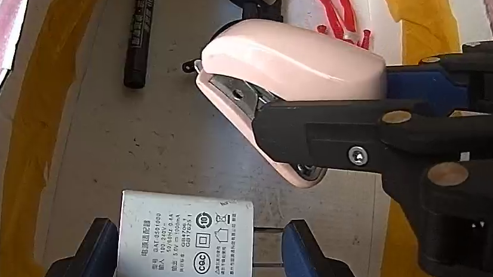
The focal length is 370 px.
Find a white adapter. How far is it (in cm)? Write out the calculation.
Position in the image: (186, 242)
Edges: (118, 238), (253, 249)
Apparent size = √((253 - 118)² + (249 - 238)²) = 135 px
Physical size ≈ 4.1 cm
Depth = focal length × physical size / apparent size = 370 × 4.1 / 135 = 11.2 cm
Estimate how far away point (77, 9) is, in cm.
18.4
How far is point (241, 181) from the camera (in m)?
0.230
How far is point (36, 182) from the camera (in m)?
0.169
